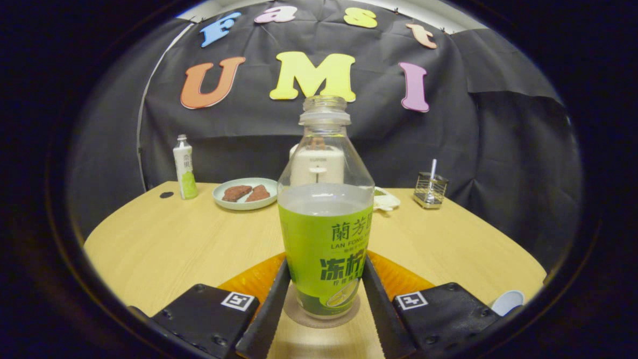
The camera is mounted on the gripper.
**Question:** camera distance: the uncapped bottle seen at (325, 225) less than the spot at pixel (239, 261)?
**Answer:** yes

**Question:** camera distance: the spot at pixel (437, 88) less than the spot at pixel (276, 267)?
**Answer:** no

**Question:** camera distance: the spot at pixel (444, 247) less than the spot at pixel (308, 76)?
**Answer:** yes

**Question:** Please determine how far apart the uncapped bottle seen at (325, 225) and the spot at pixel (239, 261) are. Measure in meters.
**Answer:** roughly 0.212 m

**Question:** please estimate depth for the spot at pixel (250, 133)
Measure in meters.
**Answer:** Maybe 0.585 m.

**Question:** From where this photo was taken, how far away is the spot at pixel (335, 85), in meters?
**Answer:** I'd estimate 0.579 m.

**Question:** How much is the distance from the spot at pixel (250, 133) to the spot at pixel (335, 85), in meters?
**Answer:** Just about 0.387 m.

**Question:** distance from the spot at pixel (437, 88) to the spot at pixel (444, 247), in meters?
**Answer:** Estimated: 0.830 m.

